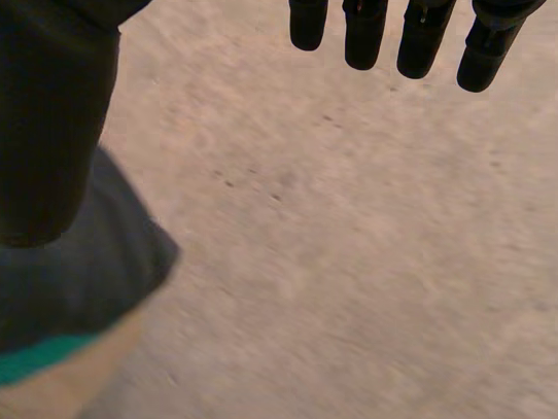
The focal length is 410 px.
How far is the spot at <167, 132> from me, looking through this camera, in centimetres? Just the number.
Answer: 60.1
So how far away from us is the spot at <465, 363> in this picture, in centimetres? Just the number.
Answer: 68.6
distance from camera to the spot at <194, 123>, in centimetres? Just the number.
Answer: 60.3
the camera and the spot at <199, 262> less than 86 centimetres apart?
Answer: yes
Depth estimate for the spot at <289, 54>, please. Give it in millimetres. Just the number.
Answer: 599
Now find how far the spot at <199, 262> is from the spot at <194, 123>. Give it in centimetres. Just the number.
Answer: 21.1
